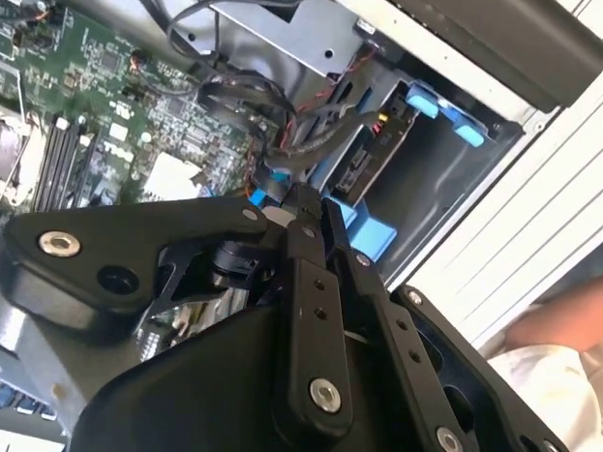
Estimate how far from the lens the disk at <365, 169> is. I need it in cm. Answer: The disk at <365, 169> is at a depth of 21.6 cm.
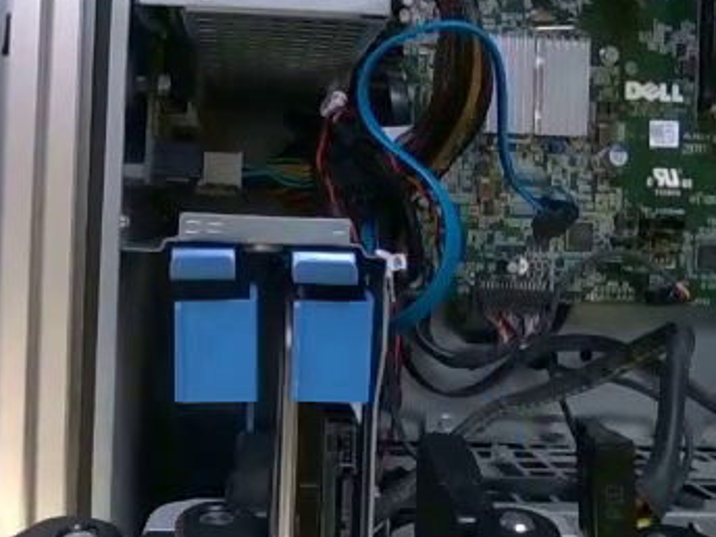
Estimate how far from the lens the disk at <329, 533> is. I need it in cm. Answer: The disk at <329, 533> is at a depth of 22.2 cm.
